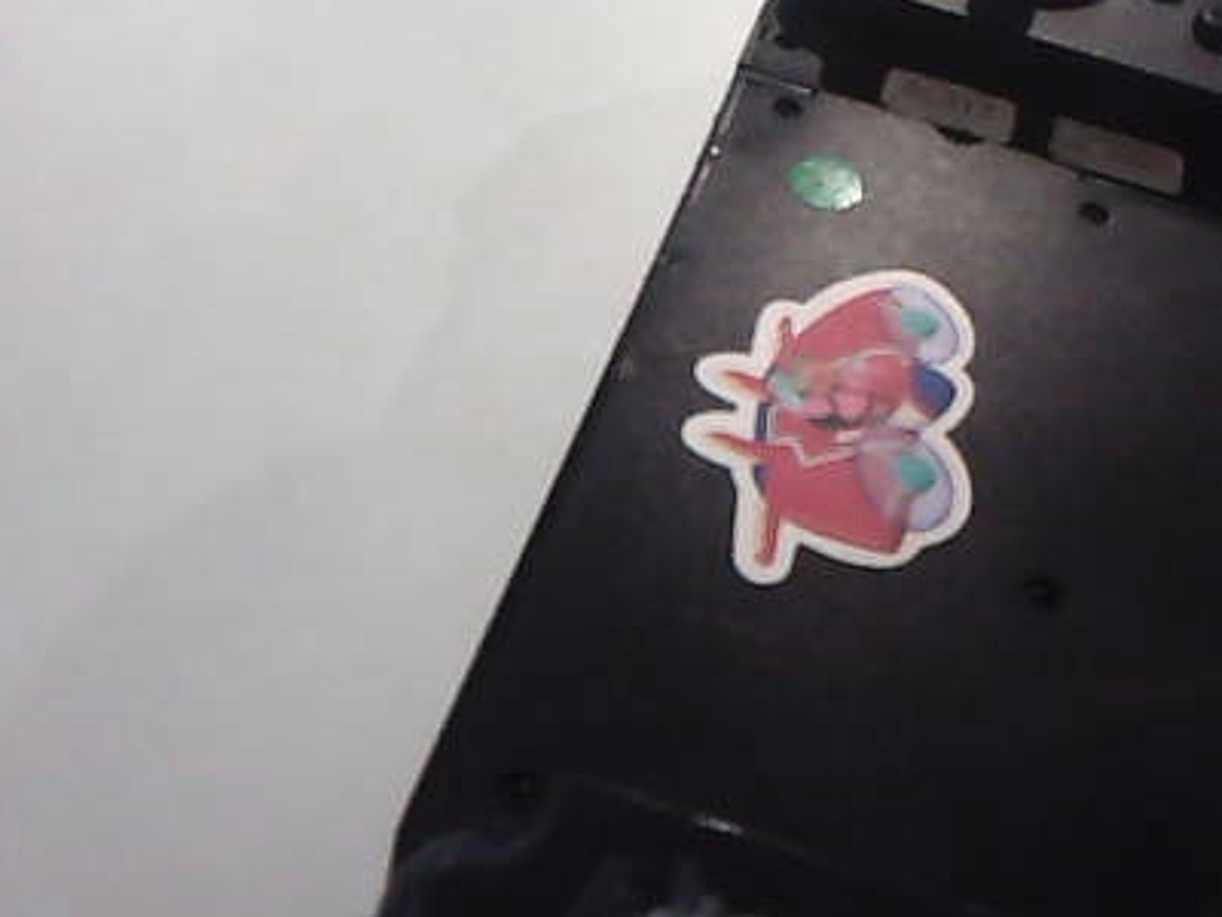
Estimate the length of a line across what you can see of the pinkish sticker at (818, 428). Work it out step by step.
Real size ~ 3.4 cm
Opposite edges: (689, 445), (965, 409)
Size in pixels = sqrt((965 - 689)**2 + (445 - 409)**2) = 278 px
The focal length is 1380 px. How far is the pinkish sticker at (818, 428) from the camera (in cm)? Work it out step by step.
Distance = focal length * real size / size in pixels = 1380 * 3.4 / 278 = 16.9 cm
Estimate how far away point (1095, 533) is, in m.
0.157
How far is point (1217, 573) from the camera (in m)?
0.157
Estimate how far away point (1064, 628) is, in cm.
14.8
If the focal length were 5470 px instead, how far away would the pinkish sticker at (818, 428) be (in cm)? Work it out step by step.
Distance = focal length * real size / size in pixels = 5470 * 3.4 / 278 = 66.9 cm
